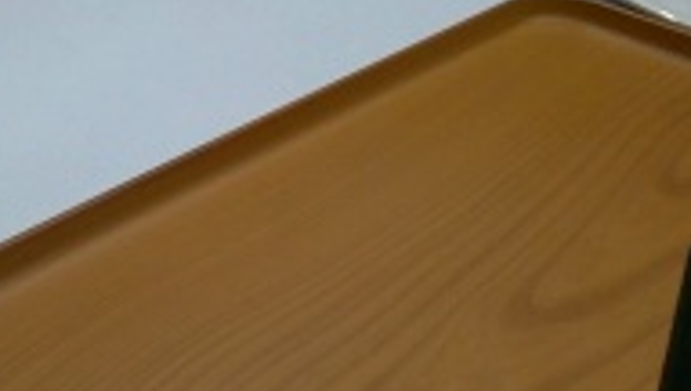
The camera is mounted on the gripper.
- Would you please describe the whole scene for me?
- A brown, wood-grained tray with a raised, rounded rim fills most of the view, running diagonally across it. Beyond its edge at the upper left is a plain, pale bluish-grey surface. A dark strip shows at the lower right edge, and the picture is slightly blurry.
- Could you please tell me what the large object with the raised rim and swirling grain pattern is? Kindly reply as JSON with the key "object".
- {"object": "tray"}
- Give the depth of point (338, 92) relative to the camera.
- 33.2 centimetres.
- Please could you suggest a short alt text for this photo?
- Close-up of an empty wood-grain tray
